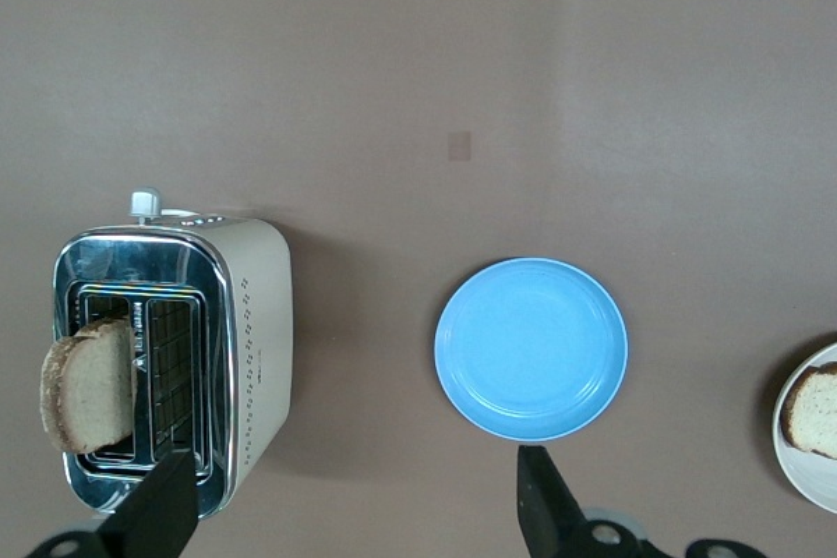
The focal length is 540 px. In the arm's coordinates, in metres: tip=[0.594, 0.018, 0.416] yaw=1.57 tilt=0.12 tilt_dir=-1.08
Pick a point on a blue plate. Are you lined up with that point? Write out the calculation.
Blue plate: at (532, 331)
Going straight down, the gripper lands at: (428, 252)
Gap right in the image ≈ 0.111 m
Gap up in the image ≈ -0.084 m
Image right, in the arm's axes = (cos(yaw), sin(yaw)) = (cos(1.57), sin(1.57)) = (0.001, 1.000)
Image up, in the arm's axes = (-sin(yaw), cos(yaw)) = (-1.000, 0.001)
Move = gap right × image right + gap up × image up = 0.111 × (0.001, 1.000) + (-0.084) × (-1.000, 0.001) = (0.084, 0.111) m
Goal = tip + move = (0.594, 0.018) + (0.084, 0.111) = (0.678, 0.129) m
Length of the move = √(0.084² + 0.111²) = 0.139 m
Lined up (within 0.02 m)? 0.139 ≥ 0.02, so no
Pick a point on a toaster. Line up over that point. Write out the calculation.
Toaster: at (200, 282)
Going straight down, the gripper lands at: (428, 252)
Gap right in the image ≈ -0.169 m
Gap up in the image ≈ 0.004 m
Image right, in the arm's axes = (cos(yaw), sin(yaw)) = (cos(1.57), sin(1.57)) = (0.001, 1.000)
Image up, in the arm's axes = (-sin(yaw), cos(yaw)) = (-1.000, 0.001)
Move = gap right × image right + gap up × image up = -0.169 × (0.001, 1.000) + 0.004 × (-1.000, 0.001) = (-0.004, -0.169) m
Goal = tip + move = (0.594, 0.018) + (-0.004, -0.169) = (0.590, -0.151) m
Length of the move = √((-0.004)² + (-0.169)²) = 0.169 m
Lined up before the move (within 0.02 m)? 0.169 ≥ 0.02, so no
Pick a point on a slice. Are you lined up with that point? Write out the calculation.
Slice: at (88, 375)
Going straight down, the gripper lands at: (428, 252)
Gap right in the image ≈ -0.255 m
Gap up in the image ≈ -0.066 m
Image right, in the arm's axes = (cos(yaw), sin(yaw)) = (cos(1.57), sin(1.57)) = (0.001, 1.000)
Image up, in the arm's axes = (-sin(yaw), cos(yaw)) = (-1.000, 0.001)
Move = gap right × image right + gap up × image up = -0.255 × (0.001, 1.000) + (-0.066) × (-1.000, 0.001) = (0.066, -0.255) m
Goal = tip + move = (0.594, 0.018) + (0.066, -0.255) = (0.660, -0.237) m
Length of the move = √(0.066² + (-0.255)²) = 0.263 m
Lined up (within 0.02 m)? 0.263 ≥ 0.02, so no
